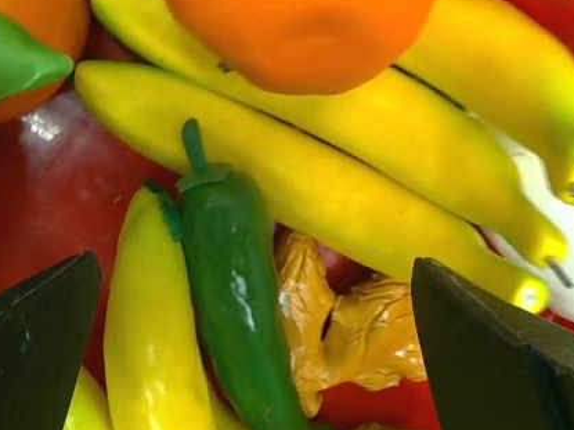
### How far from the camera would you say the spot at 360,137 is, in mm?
194

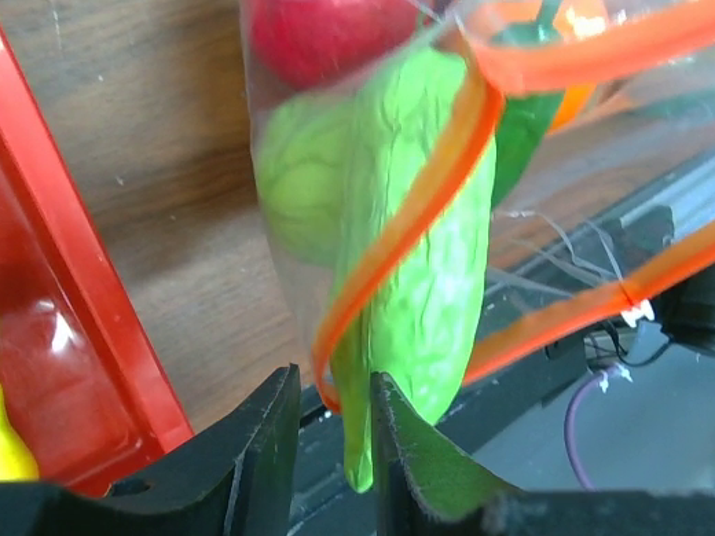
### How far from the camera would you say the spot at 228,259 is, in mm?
298

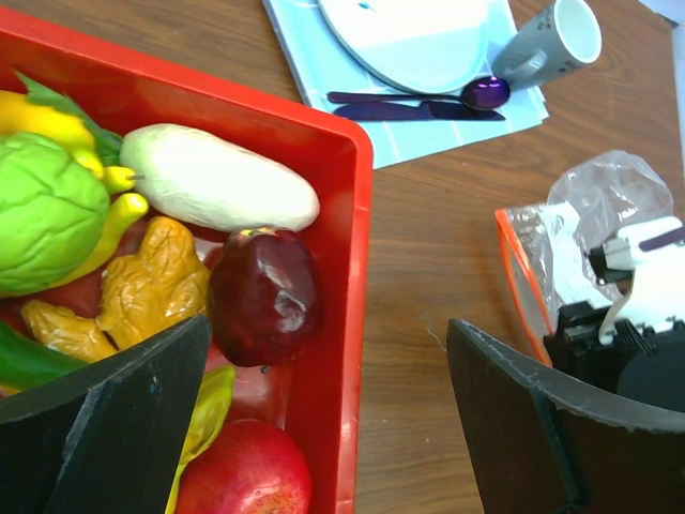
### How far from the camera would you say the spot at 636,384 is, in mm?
203

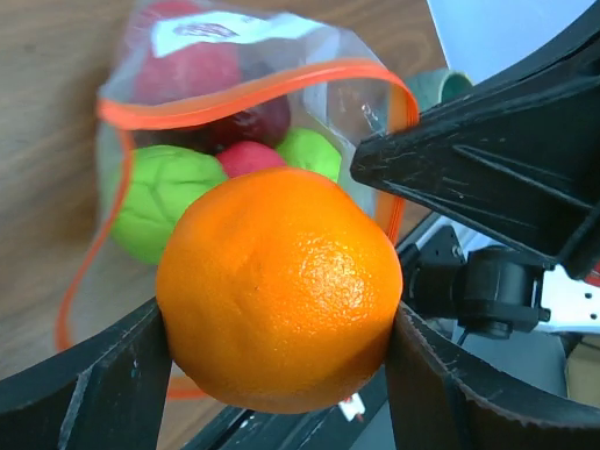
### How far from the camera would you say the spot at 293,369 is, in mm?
107

